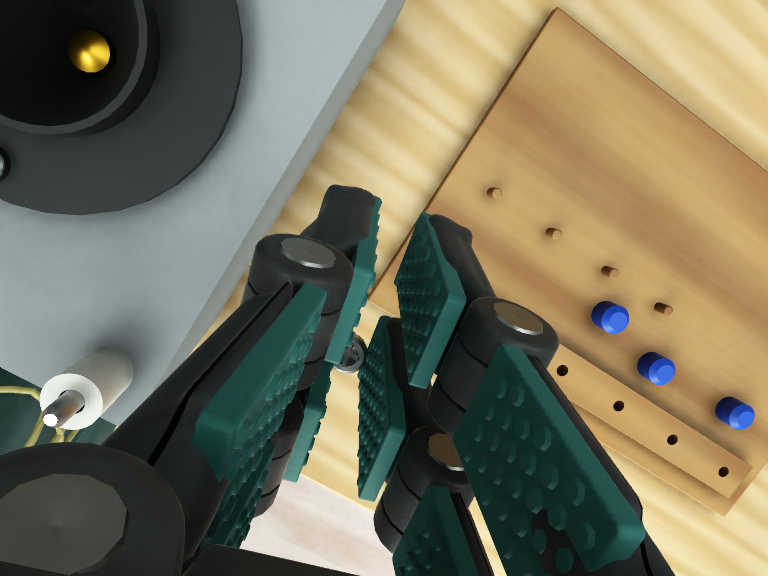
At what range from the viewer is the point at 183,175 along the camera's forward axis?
0.508 feet

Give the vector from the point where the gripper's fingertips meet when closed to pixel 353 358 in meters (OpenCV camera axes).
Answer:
(-0.004, 0.011, 0.020)

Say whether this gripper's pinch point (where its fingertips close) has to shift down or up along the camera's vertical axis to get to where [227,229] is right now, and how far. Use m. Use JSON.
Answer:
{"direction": "up", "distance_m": 0.026}

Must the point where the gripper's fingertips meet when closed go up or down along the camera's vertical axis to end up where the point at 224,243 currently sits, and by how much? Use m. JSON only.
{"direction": "up", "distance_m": 0.022}

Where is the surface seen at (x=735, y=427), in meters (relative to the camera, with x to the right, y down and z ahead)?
(0.206, 0.082, 0.324)

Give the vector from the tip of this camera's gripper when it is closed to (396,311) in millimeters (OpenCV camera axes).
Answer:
(11, 5, 175)

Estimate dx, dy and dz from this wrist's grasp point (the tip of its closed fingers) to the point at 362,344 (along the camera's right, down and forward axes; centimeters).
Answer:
(-0.2, 0.7, 1.8)

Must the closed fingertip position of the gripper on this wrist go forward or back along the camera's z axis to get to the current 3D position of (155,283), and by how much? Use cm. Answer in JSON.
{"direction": "forward", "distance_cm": 3.9}

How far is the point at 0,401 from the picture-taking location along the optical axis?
89.8cm

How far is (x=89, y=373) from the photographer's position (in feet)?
0.492

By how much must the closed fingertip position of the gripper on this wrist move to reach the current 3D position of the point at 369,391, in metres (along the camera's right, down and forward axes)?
(0.000, 0.016, 0.002)

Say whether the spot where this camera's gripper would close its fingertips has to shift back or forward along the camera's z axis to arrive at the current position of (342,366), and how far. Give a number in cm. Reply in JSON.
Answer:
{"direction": "forward", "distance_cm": 1.9}

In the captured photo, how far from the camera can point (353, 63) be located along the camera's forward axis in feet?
0.579

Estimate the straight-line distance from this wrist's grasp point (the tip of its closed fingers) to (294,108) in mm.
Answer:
73

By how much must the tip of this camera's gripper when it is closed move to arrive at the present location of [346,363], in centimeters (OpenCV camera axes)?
(-0.6, 1.2, 2.1)

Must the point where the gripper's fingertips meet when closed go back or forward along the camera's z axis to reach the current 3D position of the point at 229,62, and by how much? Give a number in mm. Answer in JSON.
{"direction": "forward", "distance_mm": 22}

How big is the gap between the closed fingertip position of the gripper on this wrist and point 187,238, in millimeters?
71
